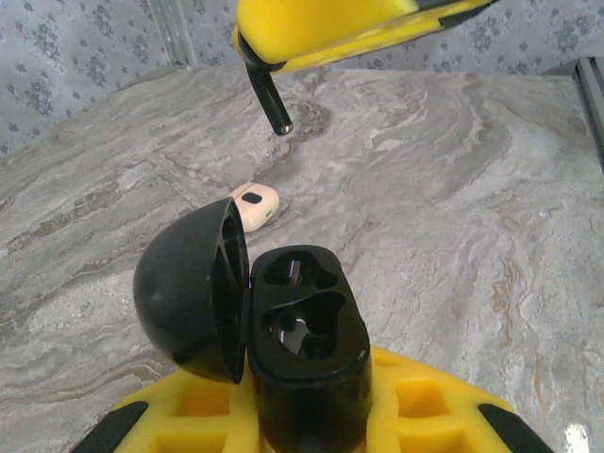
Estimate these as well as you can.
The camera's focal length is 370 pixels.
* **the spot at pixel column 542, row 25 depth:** 0.538 meters
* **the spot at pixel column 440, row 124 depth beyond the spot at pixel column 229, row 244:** 0.360 meters
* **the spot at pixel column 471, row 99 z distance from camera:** 0.479 meters
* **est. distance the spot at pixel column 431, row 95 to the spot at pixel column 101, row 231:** 0.434 meters
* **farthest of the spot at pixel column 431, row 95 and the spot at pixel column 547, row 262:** the spot at pixel column 431, row 95
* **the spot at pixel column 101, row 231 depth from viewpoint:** 0.352 meters
